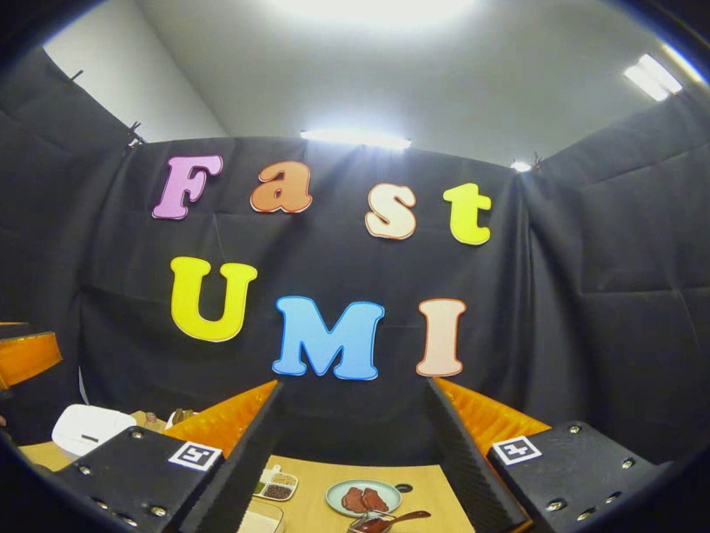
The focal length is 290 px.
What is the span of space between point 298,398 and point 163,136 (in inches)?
106.57

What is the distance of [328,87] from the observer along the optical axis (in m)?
2.084

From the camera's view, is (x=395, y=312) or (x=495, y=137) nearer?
(x=395, y=312)

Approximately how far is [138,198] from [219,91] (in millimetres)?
2143

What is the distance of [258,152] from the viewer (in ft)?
3.237

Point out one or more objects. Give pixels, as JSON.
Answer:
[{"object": "dark spoon", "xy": [402, 518]}]

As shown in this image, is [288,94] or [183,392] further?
[288,94]

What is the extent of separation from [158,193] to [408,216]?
100.8cm

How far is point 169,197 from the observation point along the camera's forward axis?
883mm

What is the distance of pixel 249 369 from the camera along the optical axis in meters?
0.810

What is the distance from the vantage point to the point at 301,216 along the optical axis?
95.0 centimetres

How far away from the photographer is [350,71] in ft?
6.074

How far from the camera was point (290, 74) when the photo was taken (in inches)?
74.47

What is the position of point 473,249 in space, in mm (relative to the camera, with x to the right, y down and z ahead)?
(430, -68, 947)

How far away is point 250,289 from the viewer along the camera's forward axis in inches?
34.24

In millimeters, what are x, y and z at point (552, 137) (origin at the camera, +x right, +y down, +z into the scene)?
(2126, -1564, 2101)

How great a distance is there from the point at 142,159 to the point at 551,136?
3.439 m
